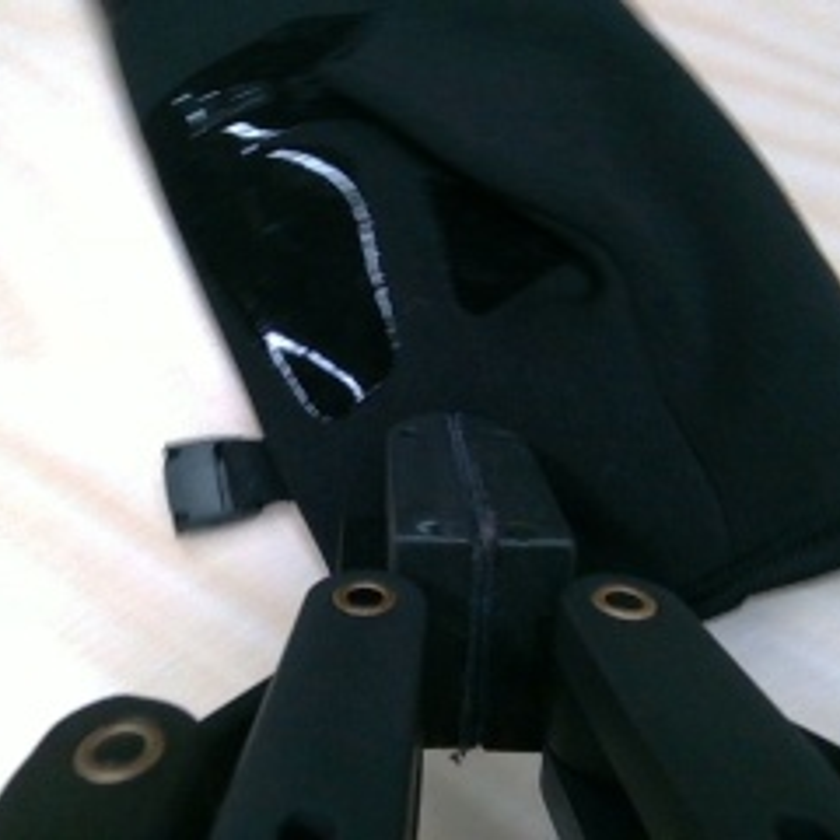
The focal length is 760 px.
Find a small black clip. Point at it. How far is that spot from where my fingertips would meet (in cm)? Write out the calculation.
Where the fingertips would meet: pixel (433, 463), depth ~ 11.2 cm
Small black clip: pixel (211, 477), depth ~ 12.0 cm
Forward = object depth - fingertip depth = 12.0 - 11.2 = 0.8 cm
Right of the fingertips ~ -3.4 cm
Down from the fingertips ~ 0.3 cm
Distance = sqrt(forward**2 + right**2 + down**2) = sqrt(0.8**2 + (-3.4)**2 + 0.3**2) = 3.5 cm
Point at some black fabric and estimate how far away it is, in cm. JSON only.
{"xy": [614, 264], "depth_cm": 11.6}
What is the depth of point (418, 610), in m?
0.067
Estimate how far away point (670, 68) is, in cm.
14.3
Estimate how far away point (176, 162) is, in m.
0.134
